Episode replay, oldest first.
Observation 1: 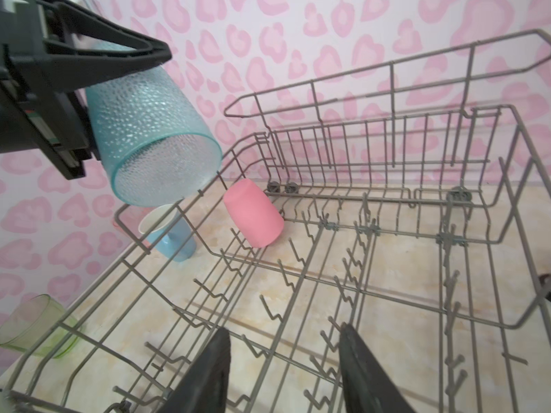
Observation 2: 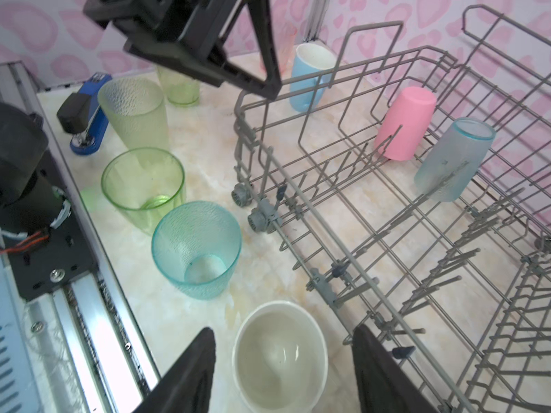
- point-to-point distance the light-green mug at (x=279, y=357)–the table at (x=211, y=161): 0.301 m.
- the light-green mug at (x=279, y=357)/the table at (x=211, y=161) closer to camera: The light-green mug.
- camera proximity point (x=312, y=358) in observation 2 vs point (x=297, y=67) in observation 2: Point (x=312, y=358) in observation 2.
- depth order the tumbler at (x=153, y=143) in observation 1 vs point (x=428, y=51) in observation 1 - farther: Point (x=428, y=51) in observation 1.
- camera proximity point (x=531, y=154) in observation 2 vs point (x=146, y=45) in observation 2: Point (x=146, y=45) in observation 2.
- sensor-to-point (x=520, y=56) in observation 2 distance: 0.441 m.
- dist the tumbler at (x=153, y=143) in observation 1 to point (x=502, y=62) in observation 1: 0.494 m.
